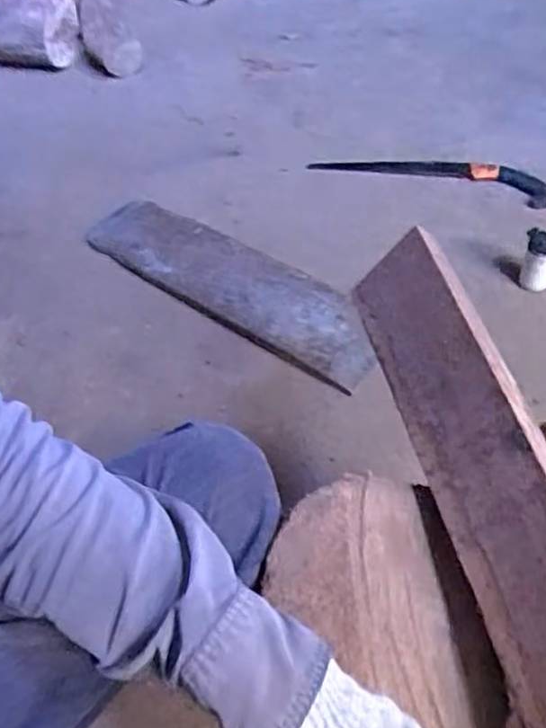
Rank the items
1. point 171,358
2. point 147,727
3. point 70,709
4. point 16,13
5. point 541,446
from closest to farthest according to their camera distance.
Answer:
point 70,709, point 541,446, point 147,727, point 171,358, point 16,13

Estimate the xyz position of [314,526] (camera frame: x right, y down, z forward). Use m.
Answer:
(0.035, 0.137, 0.567)

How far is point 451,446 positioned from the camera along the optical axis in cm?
64.6

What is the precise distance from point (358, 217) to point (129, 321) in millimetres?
532

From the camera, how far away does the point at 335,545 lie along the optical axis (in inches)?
21.84

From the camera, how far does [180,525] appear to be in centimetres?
40.9

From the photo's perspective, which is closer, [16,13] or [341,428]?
[341,428]

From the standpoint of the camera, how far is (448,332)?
0.701m

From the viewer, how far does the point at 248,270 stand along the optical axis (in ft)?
4.195

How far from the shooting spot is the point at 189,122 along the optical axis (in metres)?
1.735

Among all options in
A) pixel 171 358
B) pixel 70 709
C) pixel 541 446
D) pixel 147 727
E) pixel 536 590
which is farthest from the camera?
pixel 171 358

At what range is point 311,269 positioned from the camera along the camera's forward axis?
128.1cm

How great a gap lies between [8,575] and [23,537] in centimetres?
3.0

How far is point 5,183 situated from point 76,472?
1.504m

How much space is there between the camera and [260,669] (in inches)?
13.80

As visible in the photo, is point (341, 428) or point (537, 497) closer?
point (537, 497)

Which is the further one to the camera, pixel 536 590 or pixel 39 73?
pixel 39 73

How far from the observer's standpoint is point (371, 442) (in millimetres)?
1020

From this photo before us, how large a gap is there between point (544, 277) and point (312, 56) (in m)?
1.123

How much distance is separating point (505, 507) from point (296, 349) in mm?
623

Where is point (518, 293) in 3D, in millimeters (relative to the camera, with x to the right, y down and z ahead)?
(442, -127, 1203)

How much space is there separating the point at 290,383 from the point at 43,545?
2.494ft

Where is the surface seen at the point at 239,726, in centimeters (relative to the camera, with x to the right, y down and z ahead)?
(-1.7, 18.6, 34.5)
